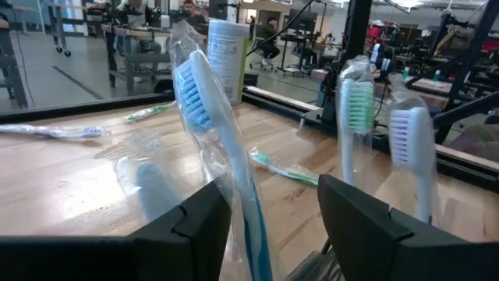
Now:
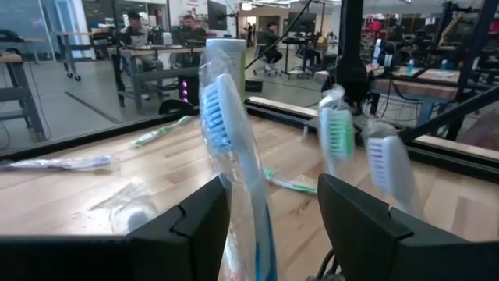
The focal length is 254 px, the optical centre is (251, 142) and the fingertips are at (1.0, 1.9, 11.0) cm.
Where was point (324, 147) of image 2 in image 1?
[342, 121]
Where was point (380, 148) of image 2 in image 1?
[406, 120]
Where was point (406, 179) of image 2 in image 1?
[429, 156]
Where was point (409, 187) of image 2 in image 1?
[431, 164]
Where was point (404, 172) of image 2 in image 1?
[428, 146]
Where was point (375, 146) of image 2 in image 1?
[401, 117]
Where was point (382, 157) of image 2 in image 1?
[407, 129]
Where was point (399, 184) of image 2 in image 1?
[422, 159]
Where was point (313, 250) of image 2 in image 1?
[307, 235]
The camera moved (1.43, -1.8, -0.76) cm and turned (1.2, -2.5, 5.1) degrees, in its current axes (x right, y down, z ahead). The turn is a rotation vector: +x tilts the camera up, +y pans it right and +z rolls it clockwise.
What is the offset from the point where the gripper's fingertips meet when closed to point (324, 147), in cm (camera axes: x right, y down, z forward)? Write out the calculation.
Same point in image 1: (342, 121)
Lens distortion: small
With the camera's turn undone = (342, 121) rotated by (-1.2, 2.5, -5.1) degrees = (352, 117)
Parallax in y = 117 − 147 = -30 px
Pixels from centre = 117 − 142 = -25 px
Depth = (focal length × move down − pixels from centre × move ahead) ÷ parallax = (254 × (-1.8) − (-25) × (-0.76)) ÷ (-30) = (-457.2 − 19) ÷ (-30) = -476.2 ÷ (-30) = 15.9 cm
Right of the camera = (x − centre x) × depth ÷ focal length = (324 − 251) × 15.9 ÷ 254 = 4.6 cm
Down from the camera = (y − centre y) × depth ÷ focal length = (147 − 142) × 15.9 ÷ 254 = 0.3 cm
Offset = (right, down, depth) − fingertips = (4.6, 0.3, 15.9) − (1.0, 1.9, 11.0) = (3.6, -1.6, 4.9) cm
Is that point where the fingertips would close? no
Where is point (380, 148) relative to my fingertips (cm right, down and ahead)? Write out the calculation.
Same point in image 1: (406, 120)
Lens distortion: small
With the camera's turn undone = (406, 120) rotated by (-1.2, 2.5, -5.1) degrees = (419, 110)
Parallax in x = 419 − 380 = 39 px
Pixels from centre = 419 − 251 = 168 px
Depth = (focal length × move right − pixels from centre × move ahead) ÷ parallax = (254 × 1.43 − 168 × (-0.76)) ÷ 39 = (363.22 − (-127.68)) ÷ 39 = 490.9 ÷ 39 = 12.6 cm
Right of the camera = (x − centre x) × depth ÷ focal length = (380 − 251) × 12.6 ÷ 254 = 6.4 cm
Down from the camera = (y − centre y) × depth ÷ focal length = (148 − 142) × 12.6 ÷ 254 = 0.3 cm
Offset = (right, down, depth) − fingertips = (6.4, 0.3, 12.6) − (1.0, 1.9, 11.0) = (5.4, -1.6, 1.6) cm
Is that point where the fingertips would close? no
